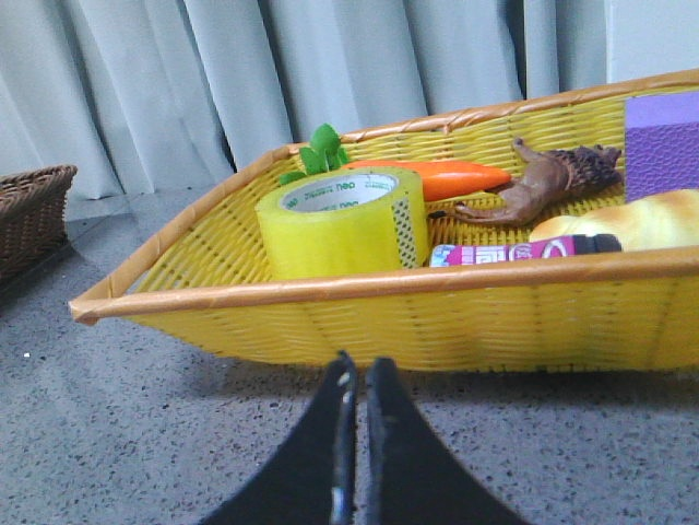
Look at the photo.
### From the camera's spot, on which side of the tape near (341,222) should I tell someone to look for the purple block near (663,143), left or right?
Right

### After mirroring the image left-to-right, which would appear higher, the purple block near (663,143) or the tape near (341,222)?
The purple block

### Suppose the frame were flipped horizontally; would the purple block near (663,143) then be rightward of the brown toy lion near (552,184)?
No

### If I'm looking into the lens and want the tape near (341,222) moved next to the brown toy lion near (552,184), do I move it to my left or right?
Left

